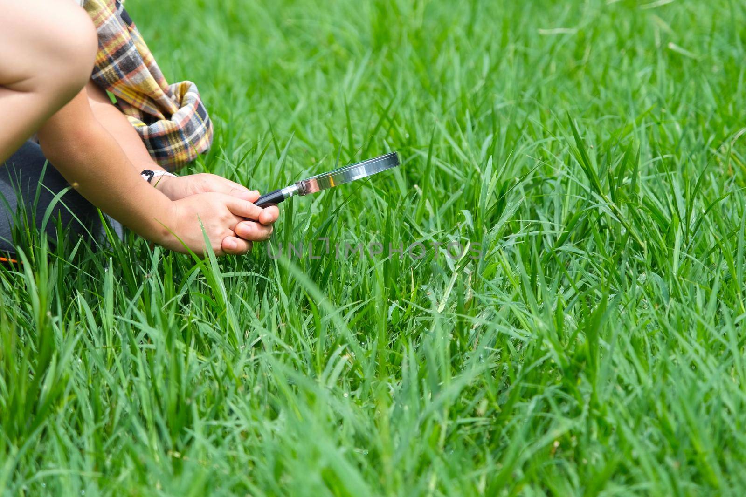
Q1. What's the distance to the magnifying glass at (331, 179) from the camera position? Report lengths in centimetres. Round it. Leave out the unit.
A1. 115

